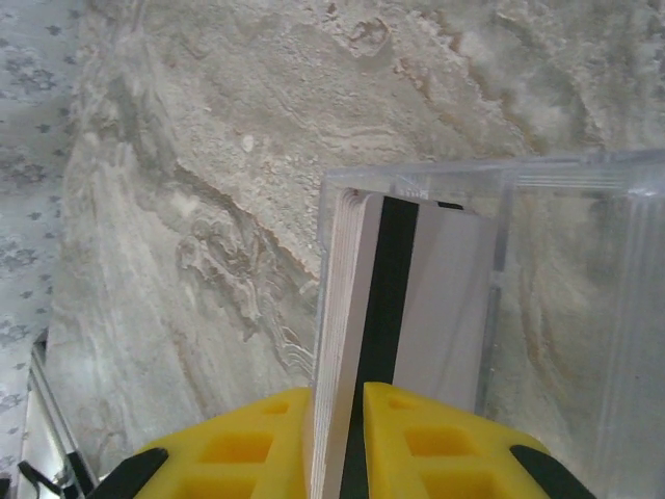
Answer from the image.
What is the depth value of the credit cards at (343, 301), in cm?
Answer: 9.9
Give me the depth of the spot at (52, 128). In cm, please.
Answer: 50.0
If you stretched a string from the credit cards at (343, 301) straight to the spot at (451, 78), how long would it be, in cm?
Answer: 10.4
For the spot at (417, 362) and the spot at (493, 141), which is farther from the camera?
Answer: spot at (493, 141)
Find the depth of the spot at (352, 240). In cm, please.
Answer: 9.8
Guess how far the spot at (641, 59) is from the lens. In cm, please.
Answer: 11.4
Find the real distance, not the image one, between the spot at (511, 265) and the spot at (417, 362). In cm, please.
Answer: 5.6
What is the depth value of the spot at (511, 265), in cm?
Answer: 13.8
